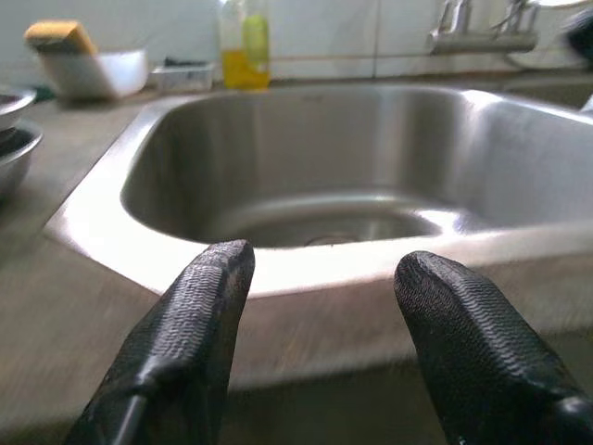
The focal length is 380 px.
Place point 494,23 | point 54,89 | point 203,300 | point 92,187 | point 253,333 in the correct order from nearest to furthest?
1. point 203,300
2. point 253,333
3. point 92,187
4. point 54,89
5. point 494,23

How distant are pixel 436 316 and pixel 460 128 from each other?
525 mm

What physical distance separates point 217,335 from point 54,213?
17.9cm

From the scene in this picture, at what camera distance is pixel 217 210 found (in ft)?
1.77

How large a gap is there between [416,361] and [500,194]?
0.46 meters

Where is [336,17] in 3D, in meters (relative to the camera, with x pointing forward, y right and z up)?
(0.588, 0.061, 0.325)

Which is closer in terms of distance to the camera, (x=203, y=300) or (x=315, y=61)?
(x=203, y=300)

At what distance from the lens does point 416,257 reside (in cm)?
9.3

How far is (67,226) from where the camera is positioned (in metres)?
0.18

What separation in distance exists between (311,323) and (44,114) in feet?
1.36

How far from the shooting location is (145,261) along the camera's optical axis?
0.498ft

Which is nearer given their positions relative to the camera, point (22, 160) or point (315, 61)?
point (22, 160)

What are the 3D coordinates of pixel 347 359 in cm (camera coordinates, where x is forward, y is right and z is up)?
(10.9, 1.4, -3.9)

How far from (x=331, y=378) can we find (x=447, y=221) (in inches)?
18.91

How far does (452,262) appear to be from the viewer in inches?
3.37

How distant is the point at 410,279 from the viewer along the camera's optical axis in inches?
3.74

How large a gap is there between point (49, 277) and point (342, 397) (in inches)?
4.78

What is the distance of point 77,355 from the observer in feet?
0.38

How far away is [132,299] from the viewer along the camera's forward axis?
0.13 meters

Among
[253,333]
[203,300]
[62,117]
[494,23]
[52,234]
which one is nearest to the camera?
[203,300]

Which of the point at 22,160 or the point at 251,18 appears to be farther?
the point at 251,18

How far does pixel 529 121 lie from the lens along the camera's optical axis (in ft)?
1.45

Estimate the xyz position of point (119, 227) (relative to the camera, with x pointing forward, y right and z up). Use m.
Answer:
(0.179, -0.085, -0.002)
